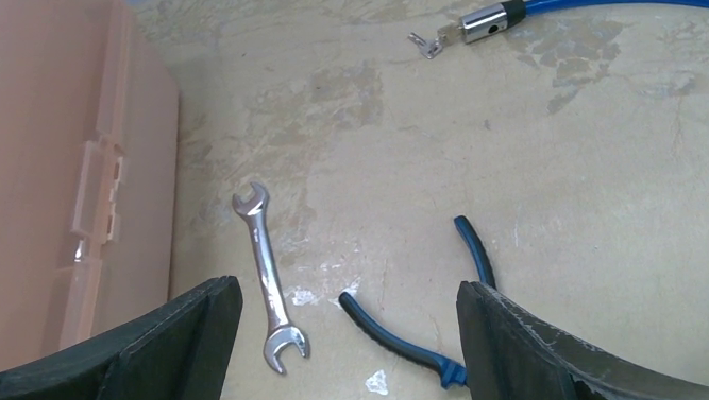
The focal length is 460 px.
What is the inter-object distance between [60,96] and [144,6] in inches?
13.48

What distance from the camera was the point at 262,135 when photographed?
0.457m

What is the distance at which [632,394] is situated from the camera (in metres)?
0.060

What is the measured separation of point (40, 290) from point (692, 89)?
49.2 centimetres

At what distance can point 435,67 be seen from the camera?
0.441 m

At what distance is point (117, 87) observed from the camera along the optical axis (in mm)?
369

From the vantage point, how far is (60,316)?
27.7 cm

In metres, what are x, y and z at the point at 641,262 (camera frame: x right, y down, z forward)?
(0.206, 0.045, 0.317)

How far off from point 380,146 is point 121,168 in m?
0.210

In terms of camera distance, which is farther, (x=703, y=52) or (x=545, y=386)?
(x=703, y=52)

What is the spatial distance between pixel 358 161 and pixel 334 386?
19.2 cm

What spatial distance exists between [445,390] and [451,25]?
330 millimetres

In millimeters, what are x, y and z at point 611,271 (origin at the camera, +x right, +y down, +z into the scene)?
(186, 51, 320)

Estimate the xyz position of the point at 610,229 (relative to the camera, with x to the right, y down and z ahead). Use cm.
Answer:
(19.2, 2.2, 33.2)

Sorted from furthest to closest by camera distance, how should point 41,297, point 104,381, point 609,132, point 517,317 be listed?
point 609,132 > point 41,297 > point 517,317 > point 104,381

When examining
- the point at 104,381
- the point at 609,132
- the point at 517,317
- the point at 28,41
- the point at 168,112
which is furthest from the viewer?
the point at 168,112

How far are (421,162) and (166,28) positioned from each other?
0.381 metres

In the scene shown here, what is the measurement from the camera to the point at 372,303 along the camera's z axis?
0.354m

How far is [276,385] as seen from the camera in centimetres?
34.5

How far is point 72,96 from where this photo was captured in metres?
0.330

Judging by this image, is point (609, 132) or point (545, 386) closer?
point (545, 386)

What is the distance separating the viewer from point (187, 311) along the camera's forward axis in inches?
4.26

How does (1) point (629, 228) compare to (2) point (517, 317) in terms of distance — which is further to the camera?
(1) point (629, 228)
